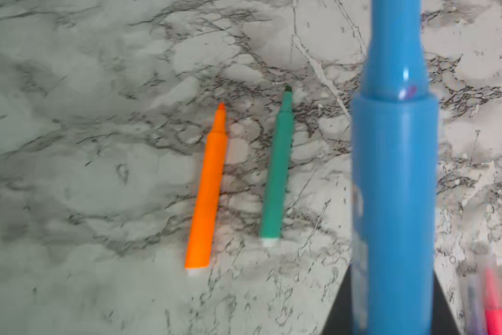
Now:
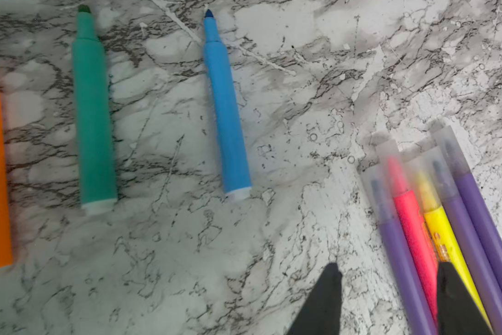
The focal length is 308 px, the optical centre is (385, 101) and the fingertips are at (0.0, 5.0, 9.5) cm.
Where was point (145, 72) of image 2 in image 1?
[314, 142]
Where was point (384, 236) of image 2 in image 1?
out of view
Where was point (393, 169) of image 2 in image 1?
[489, 281]
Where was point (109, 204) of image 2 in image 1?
[274, 242]
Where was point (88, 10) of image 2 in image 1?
[290, 90]
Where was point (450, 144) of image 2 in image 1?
out of view
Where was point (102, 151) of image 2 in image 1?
[279, 200]
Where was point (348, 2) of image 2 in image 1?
[472, 117]
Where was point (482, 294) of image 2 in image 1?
out of view
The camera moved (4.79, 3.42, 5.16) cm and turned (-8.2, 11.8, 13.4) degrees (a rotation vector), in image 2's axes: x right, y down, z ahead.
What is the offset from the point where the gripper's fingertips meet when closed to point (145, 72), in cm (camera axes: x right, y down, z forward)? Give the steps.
In image 1: (314, 142)
Lens distortion: small
With the camera's turn undone = (314, 142) rotated by (8.2, -11.8, -13.4) degrees = (252, 123)
Shift in x = 252 - 145 = 107 px
Pixels from centre = 252 - 385 = -133 px
Depth = (focal length * move right - pixels from centre * move ahead) / shift = (308 * 4.79 - (-133) * 5.16) / 107 = (1475.32 - (-686.28)) / 107 = 2161.6 / 107 = 20.2 cm
Right of the camera = (x - centre x) * depth / focal length = (145 - 385) * 20.2 / 308 = -15.7 cm
Down from the camera = (y - centre y) * depth / focal length = (72 - 101) * 20.2 / 308 = -1.9 cm
From the fingertips = (right, down, depth) - fingertips = (-15.7, -1.9, 20.2) - (0.0, 5.0, 9.5) = (-15.7, -6.9, 10.7) cm
Is that point where the fingertips would close? no
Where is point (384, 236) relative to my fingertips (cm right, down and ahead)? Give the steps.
In image 1: out of view, so can't triangulate
Depth by eye ~ 20.5 cm
Right of the camera ~ 0.0 cm
Down from the camera ~ 8.4 cm
From the fingertips = (right, down, depth) - fingertips = (0.0, 8.4, 20.5) - (0.0, 5.0, 9.5) = (0.0, 3.4, 11.0) cm
Is that point where the fingertips would close? no
